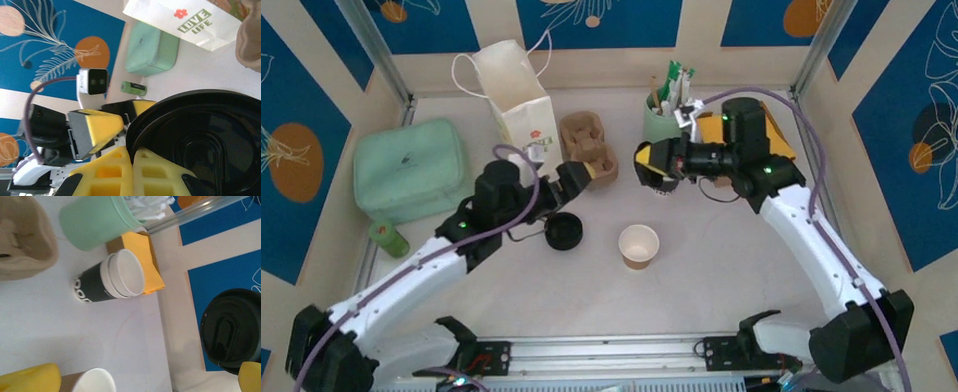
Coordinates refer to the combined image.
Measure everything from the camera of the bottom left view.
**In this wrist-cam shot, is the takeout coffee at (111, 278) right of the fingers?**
No.

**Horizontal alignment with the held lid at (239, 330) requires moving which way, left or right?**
Right.

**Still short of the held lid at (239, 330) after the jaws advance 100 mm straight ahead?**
No.

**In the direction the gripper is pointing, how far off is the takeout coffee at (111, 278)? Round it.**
0.22 m.

